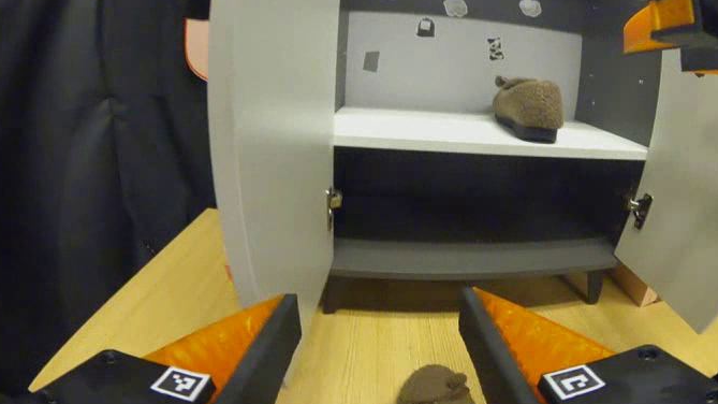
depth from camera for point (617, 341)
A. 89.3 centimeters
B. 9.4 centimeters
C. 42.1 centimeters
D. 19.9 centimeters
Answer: C.
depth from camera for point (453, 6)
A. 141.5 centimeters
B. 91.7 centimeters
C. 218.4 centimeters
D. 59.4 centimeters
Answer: D.
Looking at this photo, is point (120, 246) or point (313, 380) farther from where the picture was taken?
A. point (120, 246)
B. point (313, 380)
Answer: A.
